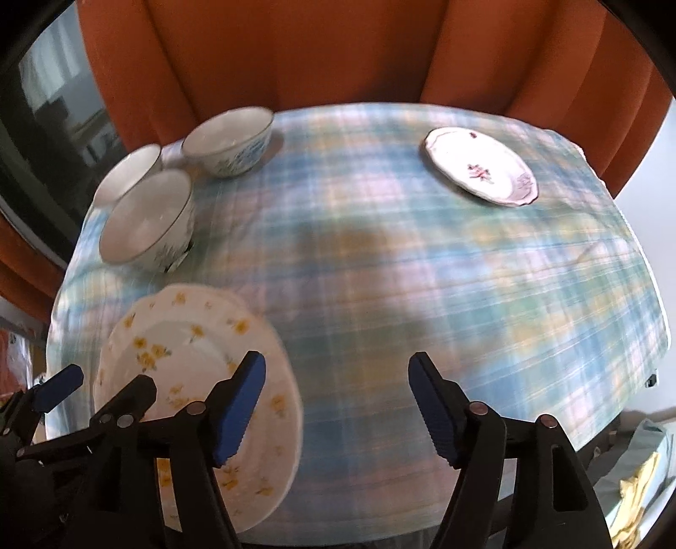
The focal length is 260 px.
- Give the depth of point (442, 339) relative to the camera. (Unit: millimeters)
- It's 211 millimeters away.
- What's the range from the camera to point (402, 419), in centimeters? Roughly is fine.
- It's 18 centimeters away.
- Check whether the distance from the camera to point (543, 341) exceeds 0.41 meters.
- no
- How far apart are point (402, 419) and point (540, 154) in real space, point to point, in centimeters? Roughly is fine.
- Around 55 centimeters, point to point.
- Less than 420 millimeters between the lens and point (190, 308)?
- yes
